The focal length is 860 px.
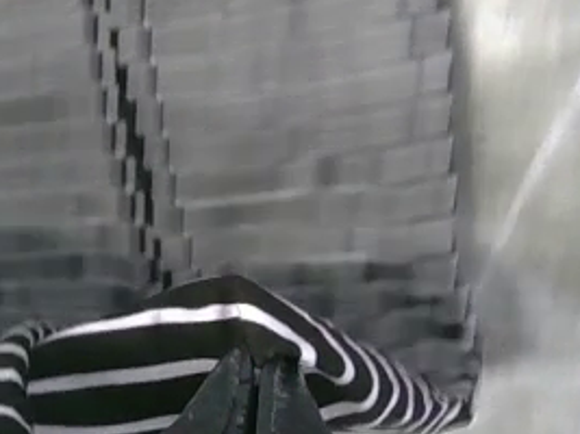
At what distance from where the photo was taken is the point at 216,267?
24.4 centimetres

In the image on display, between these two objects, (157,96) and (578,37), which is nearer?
(578,37)

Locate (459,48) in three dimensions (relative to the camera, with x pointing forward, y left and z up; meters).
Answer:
(0.206, -0.040, 0.040)

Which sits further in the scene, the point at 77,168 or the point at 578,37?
the point at 77,168

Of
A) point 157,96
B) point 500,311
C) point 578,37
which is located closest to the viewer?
point 578,37

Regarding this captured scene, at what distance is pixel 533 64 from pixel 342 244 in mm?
67

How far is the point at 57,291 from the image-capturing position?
0.266m

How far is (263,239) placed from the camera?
0.236 m

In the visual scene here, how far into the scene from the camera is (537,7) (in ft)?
0.648

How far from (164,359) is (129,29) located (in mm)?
105

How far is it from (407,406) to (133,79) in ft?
0.382

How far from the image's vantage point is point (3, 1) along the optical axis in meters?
0.249

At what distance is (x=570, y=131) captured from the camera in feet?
0.659

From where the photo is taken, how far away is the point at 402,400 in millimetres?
196

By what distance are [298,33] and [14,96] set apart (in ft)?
0.301

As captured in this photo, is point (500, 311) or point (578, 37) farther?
point (500, 311)

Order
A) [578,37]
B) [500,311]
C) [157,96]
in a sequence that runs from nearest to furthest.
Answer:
[578,37] < [500,311] < [157,96]

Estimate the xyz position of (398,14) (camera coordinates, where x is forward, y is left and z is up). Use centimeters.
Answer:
(20.9, -2.6, 4.9)

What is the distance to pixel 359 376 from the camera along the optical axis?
180mm

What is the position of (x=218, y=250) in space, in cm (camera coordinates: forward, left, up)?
(24.2, 2.0, -1.0)

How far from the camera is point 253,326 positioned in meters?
0.167

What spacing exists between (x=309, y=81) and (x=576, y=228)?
0.076 m

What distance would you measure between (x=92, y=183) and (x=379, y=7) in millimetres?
99
